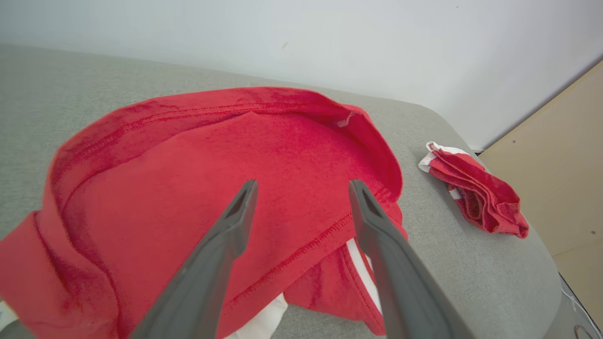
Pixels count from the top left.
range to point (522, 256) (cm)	34.5
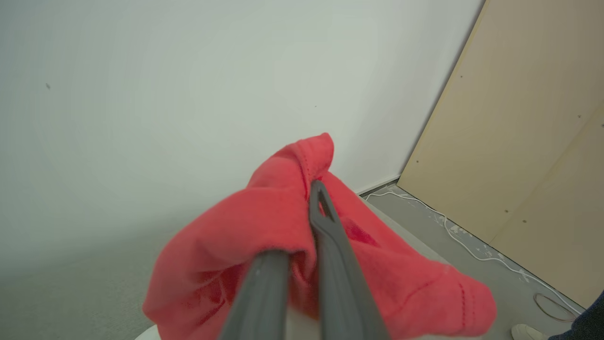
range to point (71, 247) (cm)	44.6
